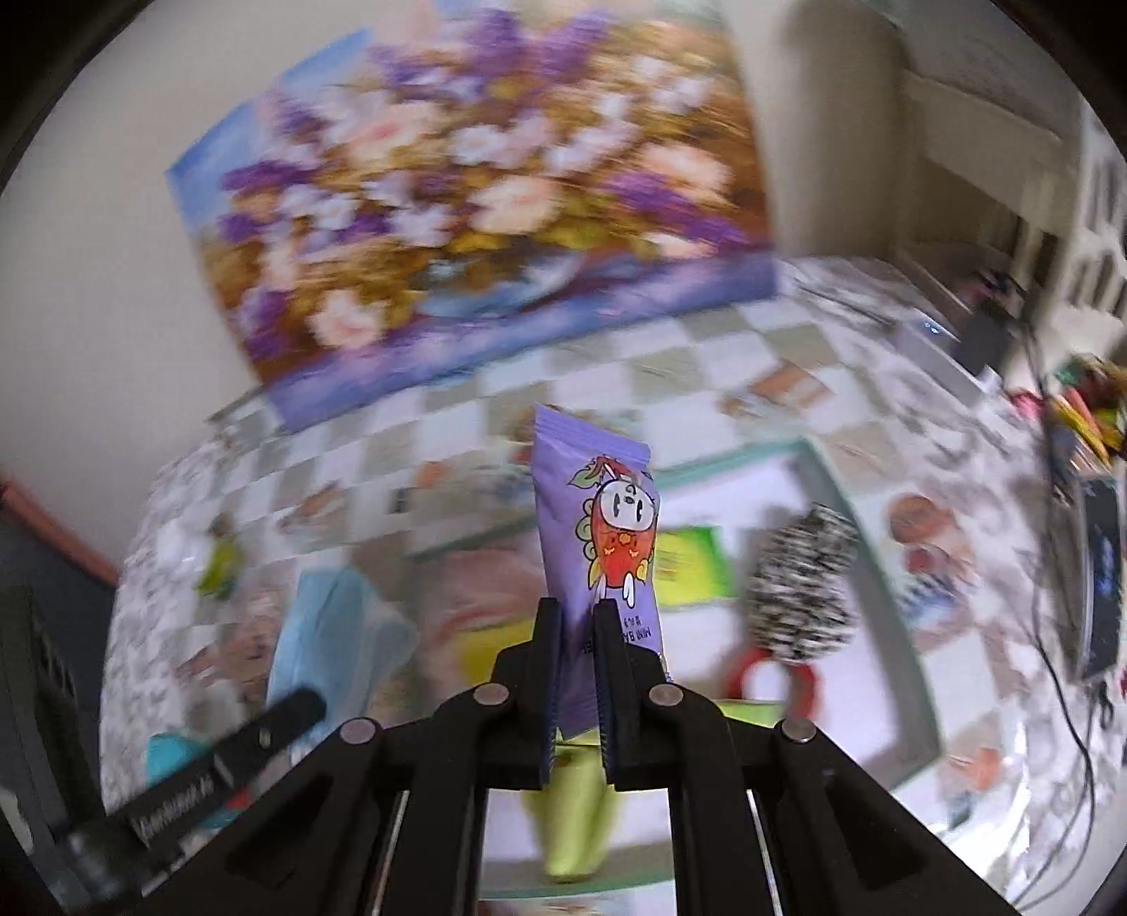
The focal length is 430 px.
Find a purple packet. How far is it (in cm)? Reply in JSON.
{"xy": [596, 497], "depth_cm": 12.7}
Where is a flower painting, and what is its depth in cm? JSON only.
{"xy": [506, 182], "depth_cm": 30.6}
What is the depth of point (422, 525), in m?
0.34
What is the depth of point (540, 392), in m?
0.38
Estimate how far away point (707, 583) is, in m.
0.23
